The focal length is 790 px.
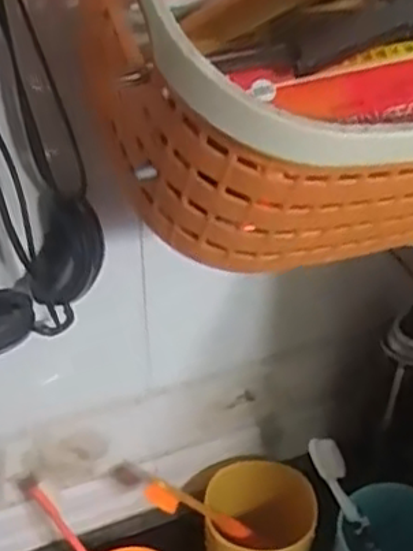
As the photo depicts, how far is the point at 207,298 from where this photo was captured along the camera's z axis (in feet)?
1.632

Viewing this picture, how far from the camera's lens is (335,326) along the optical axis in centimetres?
56.2

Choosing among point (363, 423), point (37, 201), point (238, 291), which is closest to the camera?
point (37, 201)

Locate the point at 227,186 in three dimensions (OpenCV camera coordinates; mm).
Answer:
(7, -29, 267)

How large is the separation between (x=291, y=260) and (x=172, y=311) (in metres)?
0.190

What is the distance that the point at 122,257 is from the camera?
0.450 meters

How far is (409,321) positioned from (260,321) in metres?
0.099

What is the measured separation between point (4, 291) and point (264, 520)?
30.5 cm

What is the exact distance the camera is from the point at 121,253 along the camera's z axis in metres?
0.447

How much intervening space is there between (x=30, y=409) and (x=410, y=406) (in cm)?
26.4

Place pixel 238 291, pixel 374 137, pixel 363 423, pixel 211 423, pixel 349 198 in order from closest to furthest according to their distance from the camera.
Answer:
pixel 374 137
pixel 349 198
pixel 238 291
pixel 211 423
pixel 363 423

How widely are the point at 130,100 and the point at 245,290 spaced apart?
0.229 metres

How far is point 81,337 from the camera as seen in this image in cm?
47.5

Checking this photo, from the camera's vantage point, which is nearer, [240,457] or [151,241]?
[151,241]

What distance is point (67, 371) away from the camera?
487 millimetres

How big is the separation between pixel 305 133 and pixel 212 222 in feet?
0.212

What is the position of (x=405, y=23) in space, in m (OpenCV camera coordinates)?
(0.068, -0.084, 0.281)

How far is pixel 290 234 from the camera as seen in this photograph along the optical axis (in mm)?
290

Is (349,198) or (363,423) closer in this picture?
(349,198)

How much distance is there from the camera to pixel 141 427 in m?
0.544

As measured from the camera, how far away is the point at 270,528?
0.623m

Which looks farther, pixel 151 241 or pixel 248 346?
pixel 248 346

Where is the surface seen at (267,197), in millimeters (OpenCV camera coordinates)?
(20, -25, 267)
